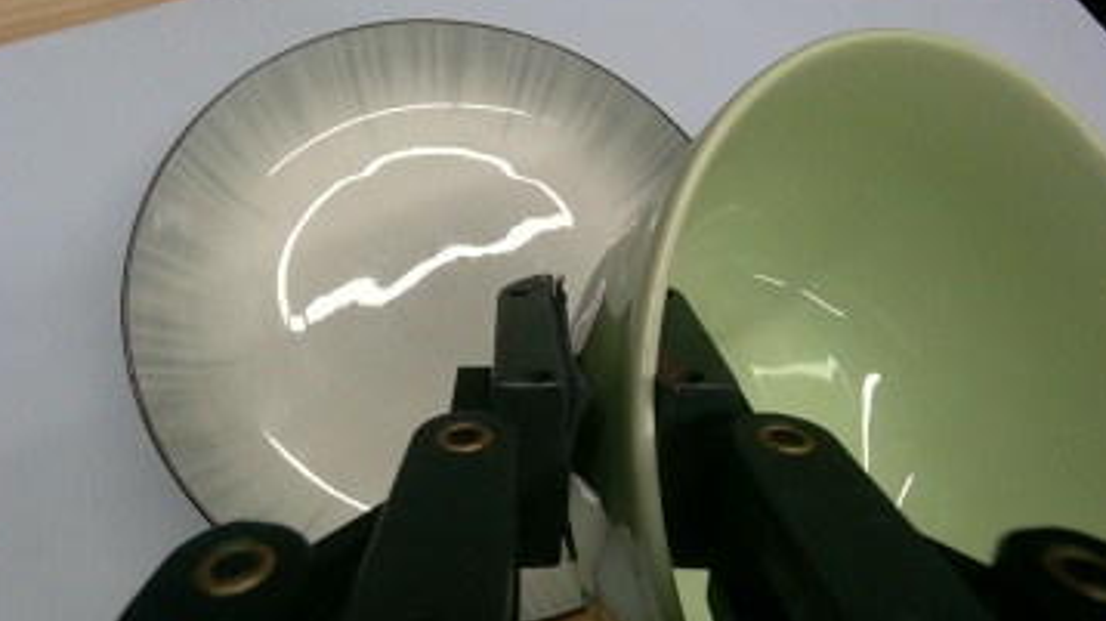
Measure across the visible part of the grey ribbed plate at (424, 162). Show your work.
Real size ≈ 16.9 cm
Opposite edges: (156, 440), (552, 45)
Size in the image = √((552 − 156)² + (440 − 45)²) = 559 px
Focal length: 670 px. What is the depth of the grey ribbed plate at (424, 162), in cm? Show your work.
Distance = focal length × real size / size in the image = 670 × 16.9 / 559 = 20.3 cm
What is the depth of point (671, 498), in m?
0.076
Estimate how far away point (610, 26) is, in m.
0.282
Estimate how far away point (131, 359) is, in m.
0.163
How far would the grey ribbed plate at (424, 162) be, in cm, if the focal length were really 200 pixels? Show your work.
Distance = focal length × real size / size in the image = 200 × 16.9 / 559 = 6.0 cm
